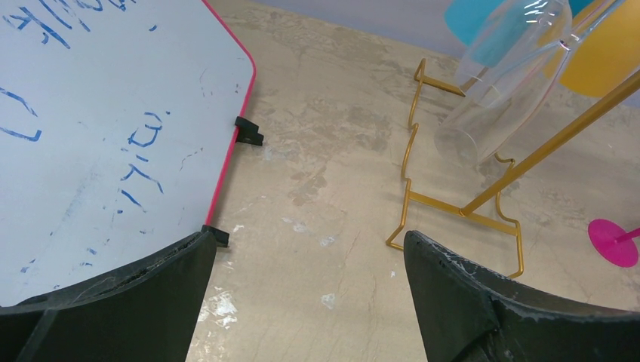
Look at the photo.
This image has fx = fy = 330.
Where in the image can you see the whiteboard?
Answer:
(113, 113)
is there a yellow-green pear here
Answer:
no
